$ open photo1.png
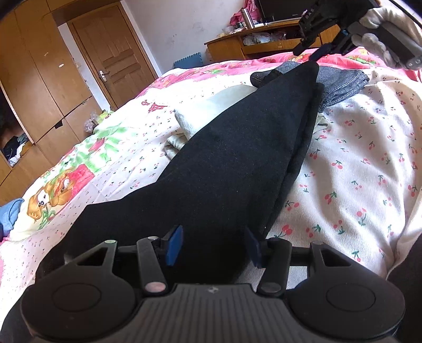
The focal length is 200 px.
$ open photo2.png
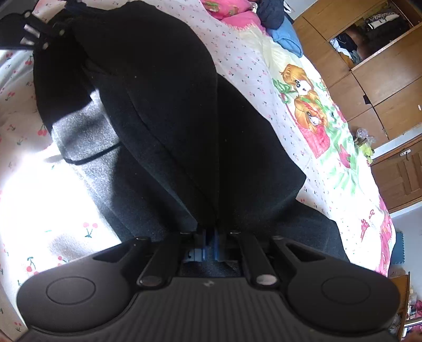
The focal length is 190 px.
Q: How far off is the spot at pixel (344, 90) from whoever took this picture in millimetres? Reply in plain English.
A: The image puts the spot at pixel (344, 90) at a depth of 1553 mm.
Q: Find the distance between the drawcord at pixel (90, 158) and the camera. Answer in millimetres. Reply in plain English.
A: The z-distance from the camera to the drawcord at pixel (90, 158) is 146 mm.
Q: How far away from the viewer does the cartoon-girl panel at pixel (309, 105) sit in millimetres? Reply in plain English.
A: The camera sees the cartoon-girl panel at pixel (309, 105) at a depth of 530 mm.
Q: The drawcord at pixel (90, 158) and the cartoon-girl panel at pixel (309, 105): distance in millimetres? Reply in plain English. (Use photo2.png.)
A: In the real scene, the drawcord at pixel (90, 158) and the cartoon-girl panel at pixel (309, 105) are separated by 603 mm, point to point.
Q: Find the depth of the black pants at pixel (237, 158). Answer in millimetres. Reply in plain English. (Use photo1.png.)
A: As far as I can tell, the black pants at pixel (237, 158) are 193 mm from the camera.
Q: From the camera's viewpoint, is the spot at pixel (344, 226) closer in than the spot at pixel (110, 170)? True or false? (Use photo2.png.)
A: false
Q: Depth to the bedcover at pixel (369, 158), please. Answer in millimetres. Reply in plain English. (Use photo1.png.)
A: From where the picture was taken, the bedcover at pixel (369, 158) is about 177 mm away.
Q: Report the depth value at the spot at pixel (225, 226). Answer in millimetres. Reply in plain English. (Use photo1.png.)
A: The depth of the spot at pixel (225, 226) is 156 mm.
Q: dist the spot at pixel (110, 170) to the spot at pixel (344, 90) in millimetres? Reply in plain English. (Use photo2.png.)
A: The spot at pixel (110, 170) and the spot at pixel (344, 90) sit about 2253 mm from each other.
